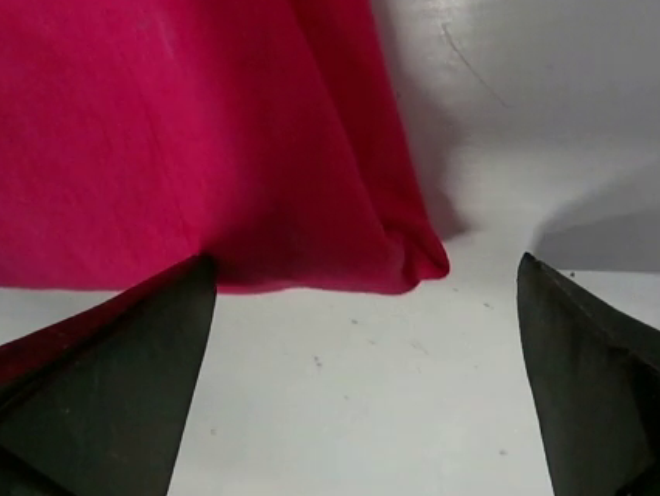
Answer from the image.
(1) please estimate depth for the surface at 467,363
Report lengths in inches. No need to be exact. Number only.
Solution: 7
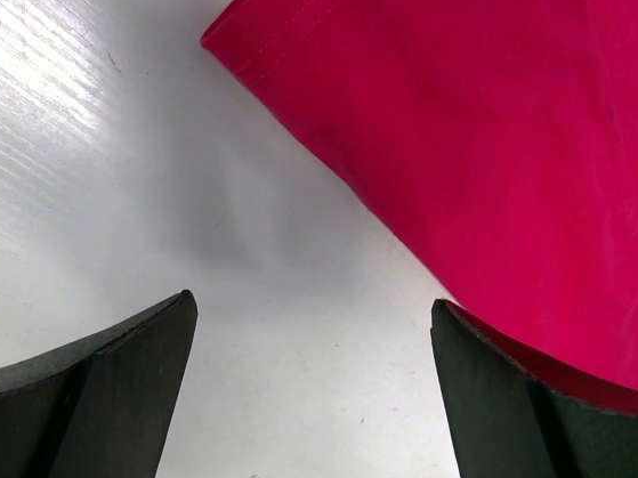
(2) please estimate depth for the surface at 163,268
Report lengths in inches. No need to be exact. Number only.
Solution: 8
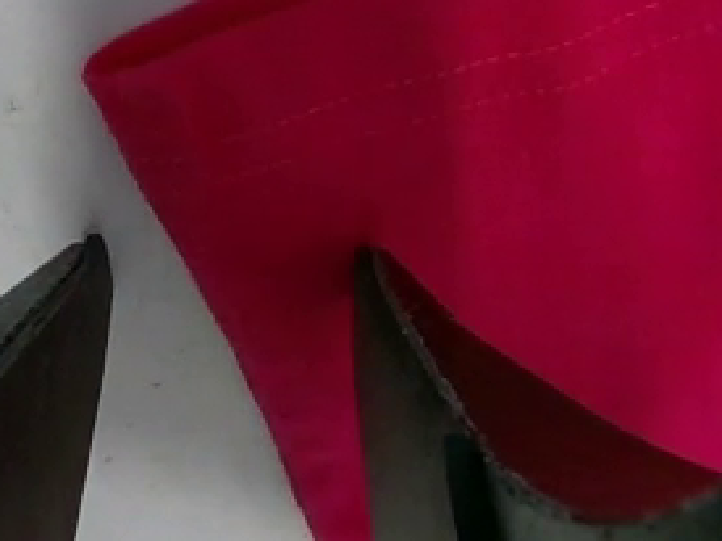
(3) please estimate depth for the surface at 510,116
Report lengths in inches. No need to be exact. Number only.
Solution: 5
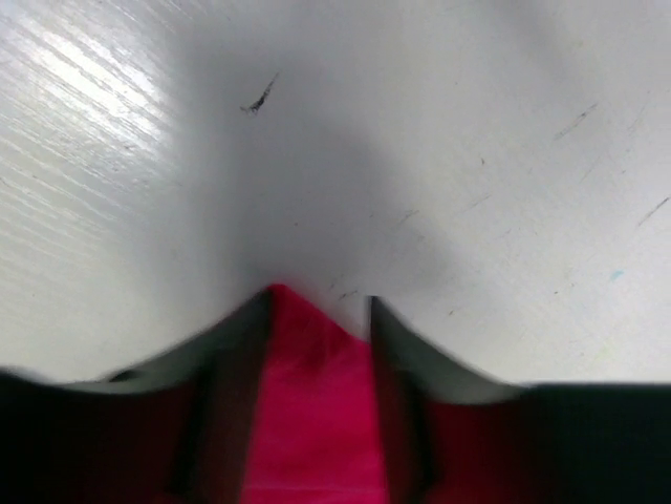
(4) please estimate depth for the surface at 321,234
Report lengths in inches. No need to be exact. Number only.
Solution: 6
